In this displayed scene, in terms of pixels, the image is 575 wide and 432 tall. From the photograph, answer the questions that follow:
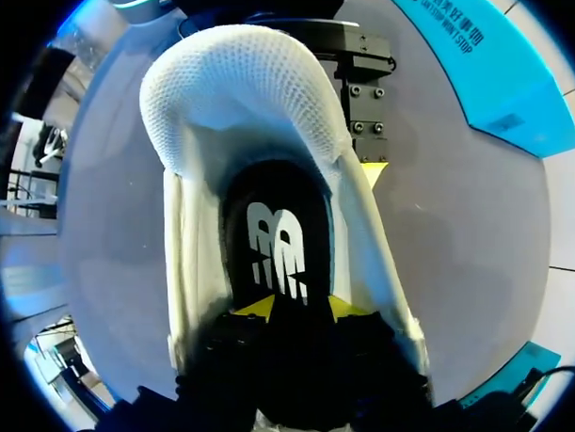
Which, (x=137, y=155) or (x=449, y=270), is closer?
(x=449, y=270)

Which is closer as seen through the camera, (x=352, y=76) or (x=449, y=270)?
(x=352, y=76)

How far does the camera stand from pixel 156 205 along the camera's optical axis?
14.8 centimetres

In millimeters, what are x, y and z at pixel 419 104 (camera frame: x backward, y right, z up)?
(-140, 126, 113)

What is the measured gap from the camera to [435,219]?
0.134 m

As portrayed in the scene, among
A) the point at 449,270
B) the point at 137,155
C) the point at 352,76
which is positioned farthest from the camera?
the point at 137,155

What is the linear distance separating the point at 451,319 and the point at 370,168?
17.7 centimetres

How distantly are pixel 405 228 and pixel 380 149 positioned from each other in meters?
0.076

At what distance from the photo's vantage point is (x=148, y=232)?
0.484ft

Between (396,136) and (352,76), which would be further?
(396,136)

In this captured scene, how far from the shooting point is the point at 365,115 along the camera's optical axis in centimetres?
8.8

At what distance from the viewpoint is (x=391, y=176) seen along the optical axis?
0.453ft

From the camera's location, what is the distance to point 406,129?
139 mm

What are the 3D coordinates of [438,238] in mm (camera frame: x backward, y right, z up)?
(-133, 128, -18)

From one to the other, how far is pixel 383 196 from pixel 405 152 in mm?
45

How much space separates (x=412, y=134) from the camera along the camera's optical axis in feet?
0.455

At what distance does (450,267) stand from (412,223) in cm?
6.3

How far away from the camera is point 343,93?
90 mm

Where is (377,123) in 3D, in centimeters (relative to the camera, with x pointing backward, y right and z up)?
(-8.9, 4.7, 4.9)

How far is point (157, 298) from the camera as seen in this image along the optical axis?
0.144 m

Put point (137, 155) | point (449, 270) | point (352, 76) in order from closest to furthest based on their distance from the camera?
1. point (352, 76)
2. point (449, 270)
3. point (137, 155)

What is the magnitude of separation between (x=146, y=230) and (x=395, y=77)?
0.282m

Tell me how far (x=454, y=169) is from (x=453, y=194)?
2.5 cm
